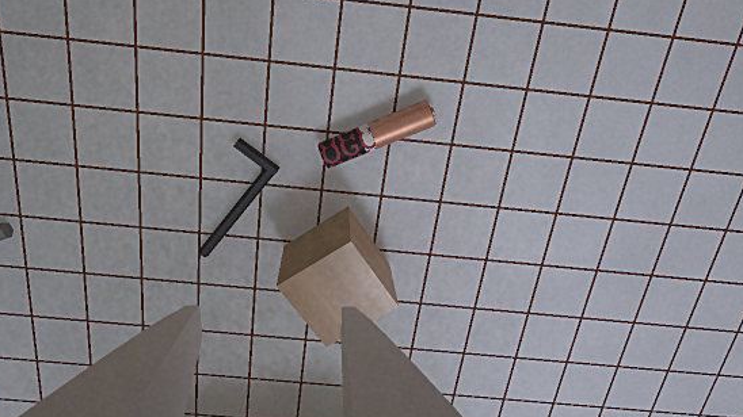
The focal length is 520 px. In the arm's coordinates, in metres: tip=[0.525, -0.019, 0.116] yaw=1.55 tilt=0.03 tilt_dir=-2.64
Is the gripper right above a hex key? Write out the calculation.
Hex key: at (246, 198)
Spot straight below the gripper: (299, 165)
Error right in the image ≈ -0.021 m
Error up in the image ≈ -0.013 m
Image right, in the arm's axes = (cos(yaw), sin(yaw)) = (cos(1.55), sin(1.55)) = (0.021, 1.000)
Image up, in the arm's axes = (-sin(yaw), cos(yaw)) = (-1.000, 0.021)
Move = error right * image right + error up * image up = -0.021 * (0.021, 1.000) + (-0.013) * (-1.000, 0.021) = (0.013, -0.021) m
Target = tip + move = (0.525, -0.019) + (0.013, -0.021) = (0.538, -0.040) m
Length of the move = sqrt(0.013^2 + (-0.021)^2) = 0.025 m
Lined up (within 0.02 m)? 0.025 >= 0.02, so no
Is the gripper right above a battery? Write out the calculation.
Battery: at (377, 134)
Spot straight below the gripper: (299, 165)
Error right in the image ≈ 0.030 m
Error up in the image ≈ 0.016 m
Image right, in the arm's axes = (cos(yaw), sin(yaw)) = (cos(1.55), sin(1.55)) = (0.021, 1.000)
Image up, in the arm's axes = (-sin(yaw), cos(yaw)) = (-1.000, 0.021)
Move = error right * image right + error up * image up = 0.030 * (0.021, 1.000) + 0.016 * (-1.000, 0.021) = (-0.015, 0.030) m
Target = tip + move = (0.525, -0.019) + (-0.015, 0.030) = (0.510, 0.011) m
Length of the move = sqrt((-0.015)^2 + 0.030^2) = 0.034 m
Lined up (within 0.02 m)? 0.034 >= 0.02, so no
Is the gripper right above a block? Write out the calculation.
Block: at (335, 275)
Spot straight below the gripper: (299, 165)
Error right in the image ≈ 0.015 m
Error up in the image ≈ -0.032 m
Image right, in the arm's axes = (cos(yaw), sin(yaw)) = (cos(1.55), sin(1.55)) = (0.021, 1.000)
Image up, in the arm's axes = (-sin(yaw), cos(yaw)) = (-1.000, 0.021)
Move = error right * image right + error up * image up = 0.015 * (0.021, 1.000) + (-0.032) * (-1.000, 0.021) = (0.032, 0.014) m
Target = tip + move = (0.525, -0.019) + (0.032, 0.014) = (0.557, -0.005) m
Length of the move = sqrt(0.032^2 + 0.014^2) = 0.035 m
Lined up (within 0.02 m)? 0.035 >= 0.02, so no
